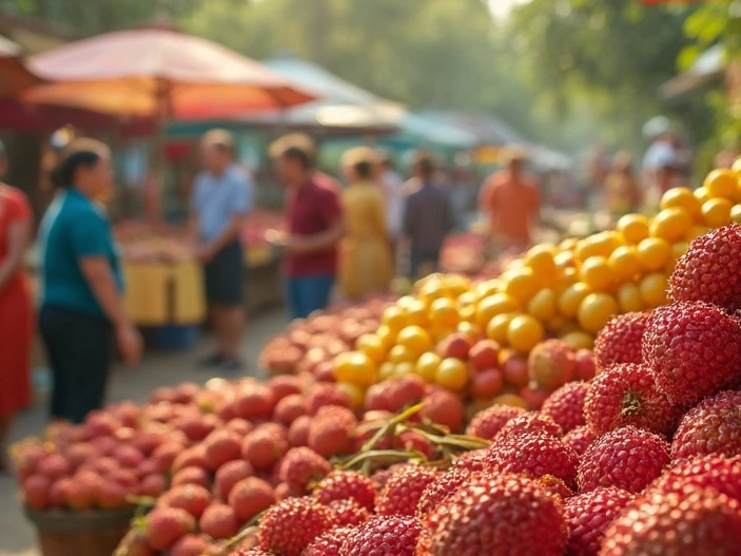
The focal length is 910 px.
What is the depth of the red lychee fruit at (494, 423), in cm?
233.8
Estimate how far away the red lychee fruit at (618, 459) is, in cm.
160.9
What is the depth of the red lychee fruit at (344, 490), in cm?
221.3
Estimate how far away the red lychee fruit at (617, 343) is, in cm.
197.4
